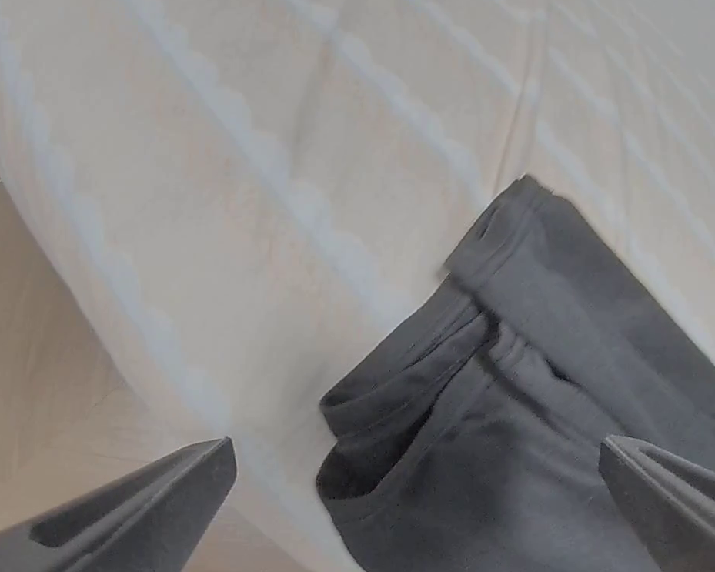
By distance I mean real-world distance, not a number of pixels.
the spot at pixel (418,107) to the spot at pixel (403,560) straight line ... 205 mm
camera depth of the spot at pixel (541,45) ... 239 mm
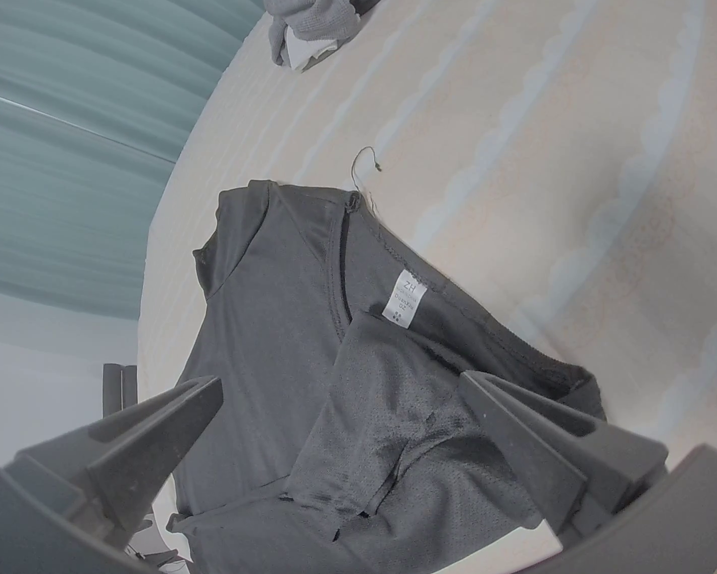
the spot at pixel (235,223) to the spot at pixel (230,316) straight line ... 121 mm
camera depth of the spot at pixel (235,223) ... 310 mm
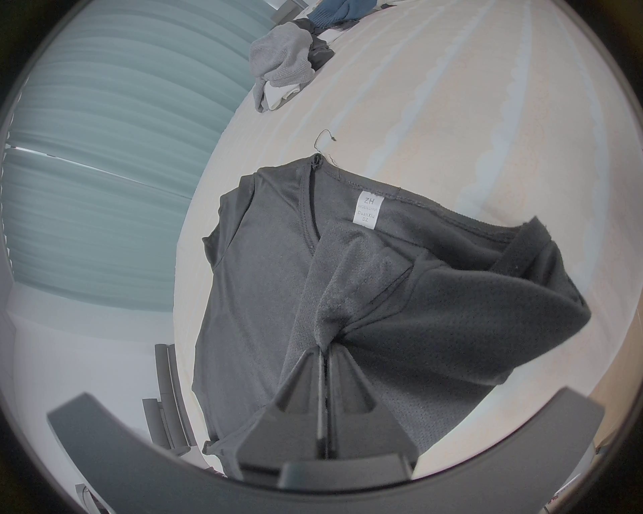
the spot at pixel (205,192) to the spot at pixel (244,233) straight line ... 570 mm
camera depth of the spot at pixel (277,163) ... 226 mm
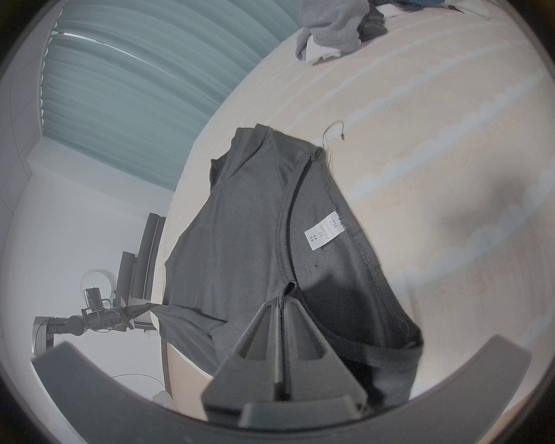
the spot at pixel (160,228) to the spot at pixel (152,182) straight line ... 815 mm
camera depth of the spot at pixel (200,202) ... 415 mm
